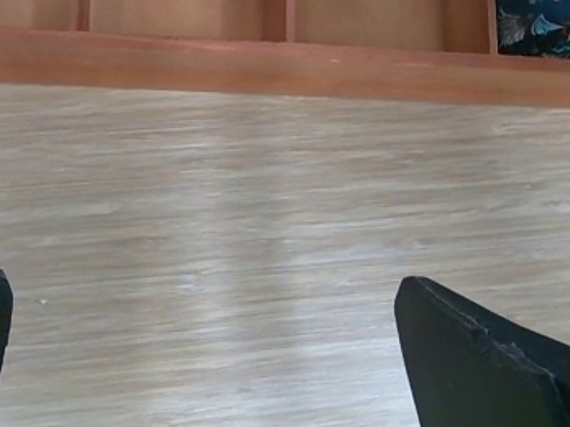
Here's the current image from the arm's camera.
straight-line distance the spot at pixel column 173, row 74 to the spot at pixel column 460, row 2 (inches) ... 5
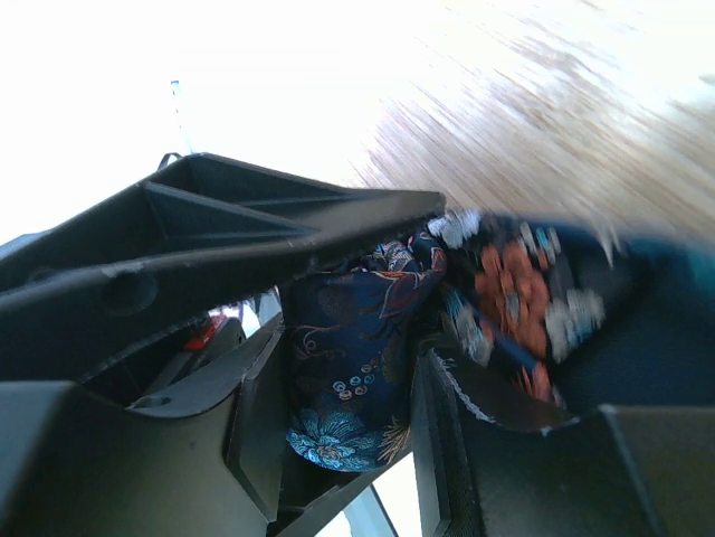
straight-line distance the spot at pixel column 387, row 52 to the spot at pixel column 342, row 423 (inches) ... 5
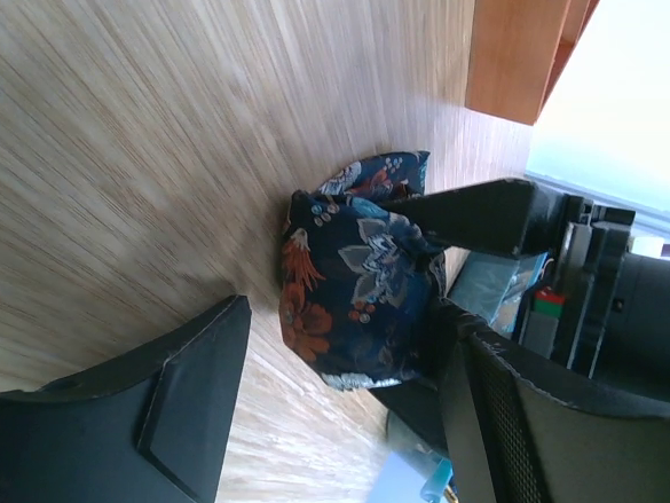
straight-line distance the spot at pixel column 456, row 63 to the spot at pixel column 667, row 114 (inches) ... 21
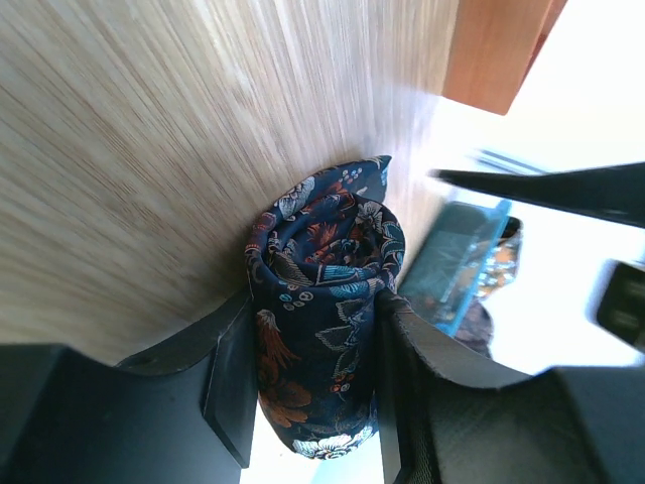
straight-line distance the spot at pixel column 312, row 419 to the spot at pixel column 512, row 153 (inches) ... 32
